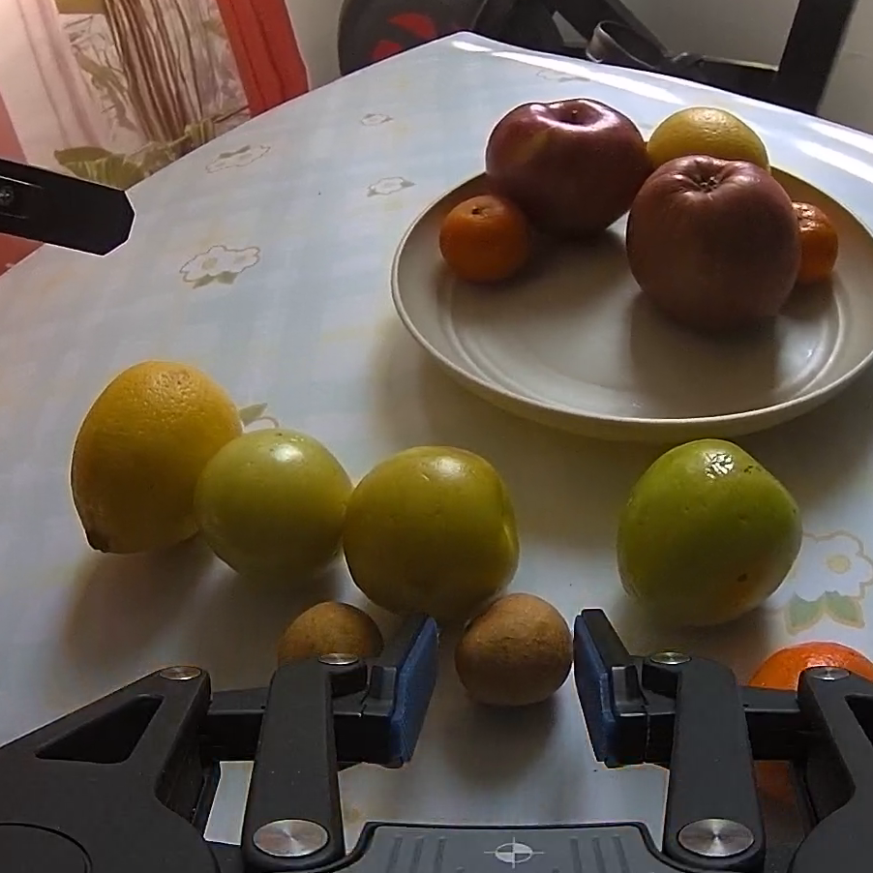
Facing the same way as the lens, would the red apple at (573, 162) be off to your left or right?
Right.
If motion from the yellow fruit at (153, 429)'s position to the red apple's position continued one more equal step, would it end up to the right or left of the red apple?
Right.
In the horizontal range covered by the yellow fruit at (153, 429) and the green fruit at (707, 525), is the green fruit at (707, 525) at the right or left end?
Right.
If someone blew on the green fruit at (707, 525) from the side facing the middle of the photo, which way would it drift in the image, left or right?
Right.
In top-left-origin pixel coordinates, would checking whether the y of the red apple is below the y of the yellow fruit at (153, 429) numerically return true?
Yes.
Sweeping upward from the bottom border of the picture, would the red apple be reached after the yellow fruit at (153, 429)?
Yes.
